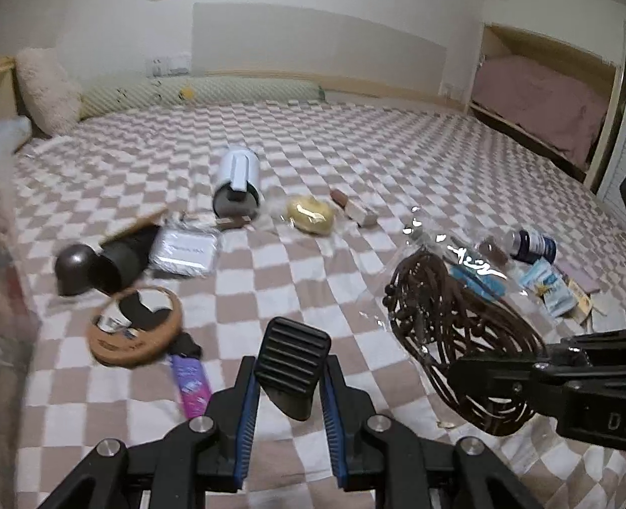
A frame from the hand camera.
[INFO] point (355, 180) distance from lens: 21.7 inches
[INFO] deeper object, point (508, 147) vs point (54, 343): Point (508, 147)
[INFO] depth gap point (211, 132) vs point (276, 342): 23.8 inches
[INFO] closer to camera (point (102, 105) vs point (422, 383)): Point (422, 383)
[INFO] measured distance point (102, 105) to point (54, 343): 38.2 inches
